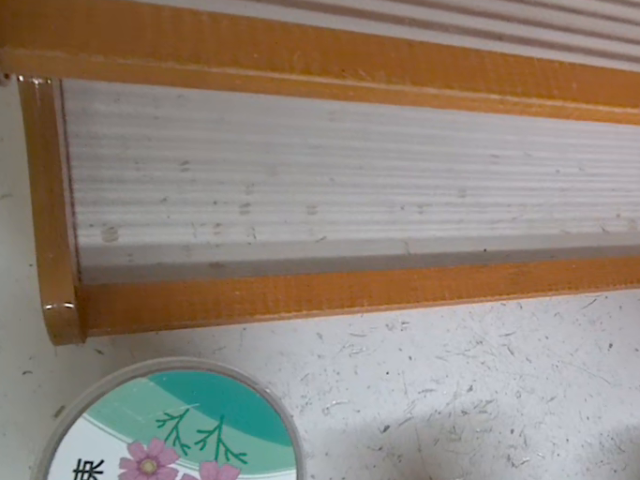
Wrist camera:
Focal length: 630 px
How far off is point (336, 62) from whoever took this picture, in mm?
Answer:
about 210 millimeters
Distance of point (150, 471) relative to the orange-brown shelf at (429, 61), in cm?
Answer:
about 16.0 centimeters
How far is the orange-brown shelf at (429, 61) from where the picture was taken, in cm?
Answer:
about 21.8 centimeters
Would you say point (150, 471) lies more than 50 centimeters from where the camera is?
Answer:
no
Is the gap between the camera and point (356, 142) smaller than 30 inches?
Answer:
yes
